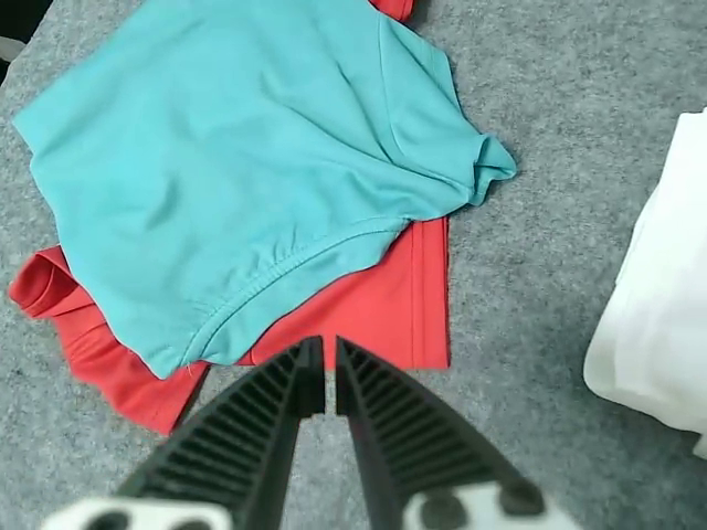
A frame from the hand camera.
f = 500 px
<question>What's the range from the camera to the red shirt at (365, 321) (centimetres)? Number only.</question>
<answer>26</answer>
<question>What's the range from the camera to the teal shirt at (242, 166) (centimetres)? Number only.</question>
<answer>29</answer>
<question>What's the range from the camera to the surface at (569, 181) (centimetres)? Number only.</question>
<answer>26</answer>
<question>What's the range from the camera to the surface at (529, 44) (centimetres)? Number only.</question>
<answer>29</answer>
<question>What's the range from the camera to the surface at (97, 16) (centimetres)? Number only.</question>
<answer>39</answer>
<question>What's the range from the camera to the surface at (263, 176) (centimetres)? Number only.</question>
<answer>29</answer>
